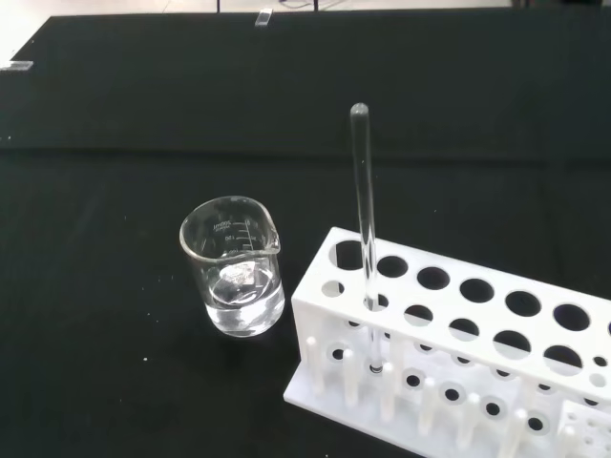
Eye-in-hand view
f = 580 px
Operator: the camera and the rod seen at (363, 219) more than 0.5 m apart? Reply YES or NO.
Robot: NO
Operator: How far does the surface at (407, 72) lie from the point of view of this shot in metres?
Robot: Approximately 0.719 m
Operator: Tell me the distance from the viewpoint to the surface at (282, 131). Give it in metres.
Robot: Approximately 0.659 m
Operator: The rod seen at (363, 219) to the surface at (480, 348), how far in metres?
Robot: Approximately 0.112 m
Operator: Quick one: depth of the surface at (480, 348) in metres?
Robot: Approximately 0.346 m
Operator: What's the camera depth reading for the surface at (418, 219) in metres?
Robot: Approximately 0.545 m
